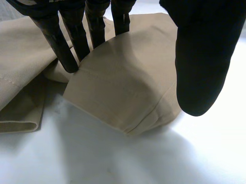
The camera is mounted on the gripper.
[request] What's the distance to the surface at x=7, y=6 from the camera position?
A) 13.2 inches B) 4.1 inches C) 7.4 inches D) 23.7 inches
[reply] D
